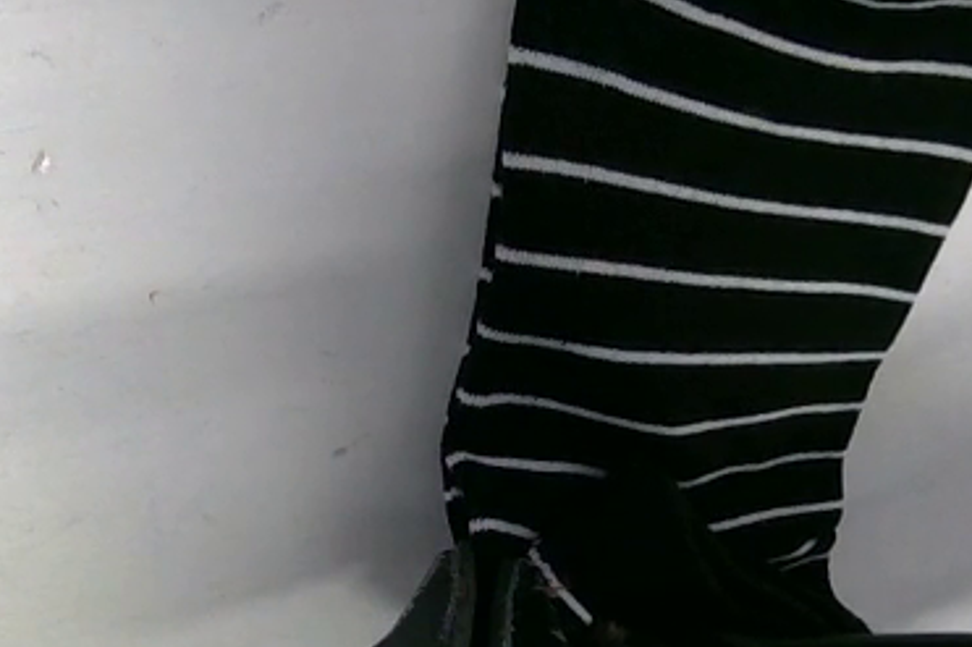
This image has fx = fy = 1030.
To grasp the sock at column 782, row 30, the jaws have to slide right.
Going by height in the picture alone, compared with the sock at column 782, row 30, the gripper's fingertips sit lower.
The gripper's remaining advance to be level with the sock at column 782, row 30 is 48 mm.
